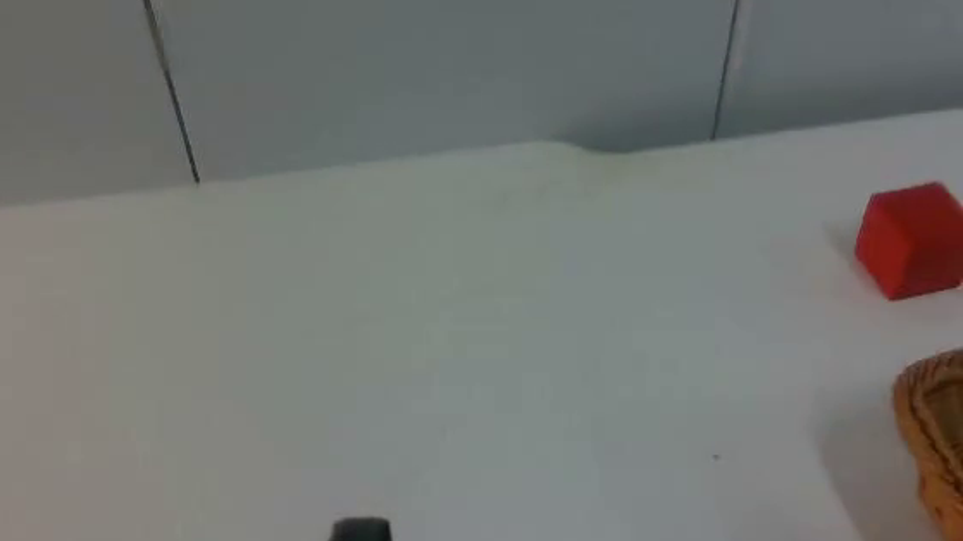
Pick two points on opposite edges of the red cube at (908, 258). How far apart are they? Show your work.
Real size ~ 6.8 cm
Opposite edges: (908, 188), (908, 297)
Size in the image = 297 - 188 = 109 px
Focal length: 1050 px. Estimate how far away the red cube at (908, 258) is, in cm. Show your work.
Depth = focal length * real size / size in the image = 1050 * 6.8 / 109 = 65.5 cm
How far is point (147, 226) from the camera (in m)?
0.760
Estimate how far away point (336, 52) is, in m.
0.733
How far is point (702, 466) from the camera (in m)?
0.588
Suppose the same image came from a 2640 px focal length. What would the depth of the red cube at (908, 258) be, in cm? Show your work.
Depth = focal length * real size / size in the image = 2640 * 6.8 / 109 = 164.7 cm
